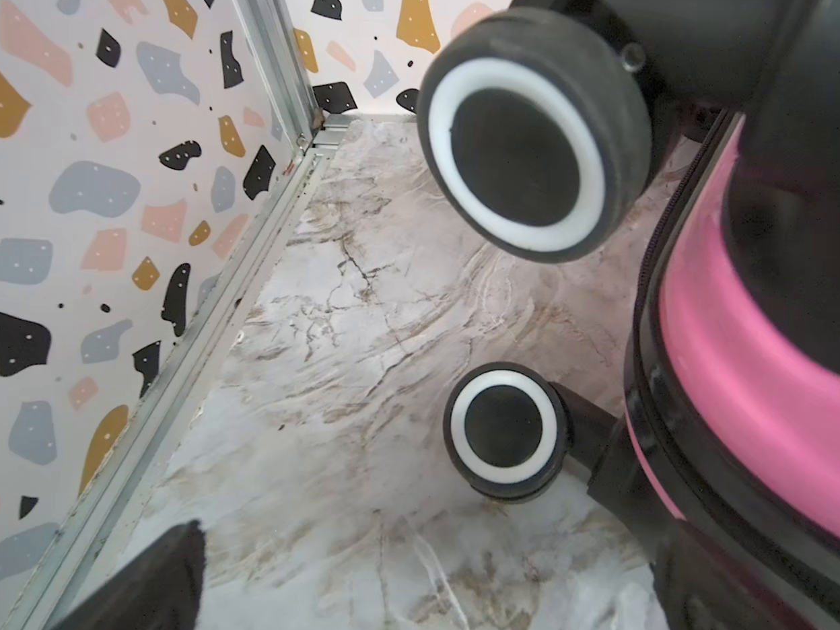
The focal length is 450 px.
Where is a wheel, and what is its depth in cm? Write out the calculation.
Pixel: (503, 416)
Endpoints: (464, 478), (548, 383)
Size in pixels = √((548 − 464)² + (478 − 383)²) = 127 px
True size ≈ 5.4 cm
Depth = focal length × true size ÷ size in pixels = 450 × 5.4 ÷ 127 = 19.1 cm
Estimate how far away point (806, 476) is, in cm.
9.3
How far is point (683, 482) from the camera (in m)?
0.125
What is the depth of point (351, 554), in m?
0.221
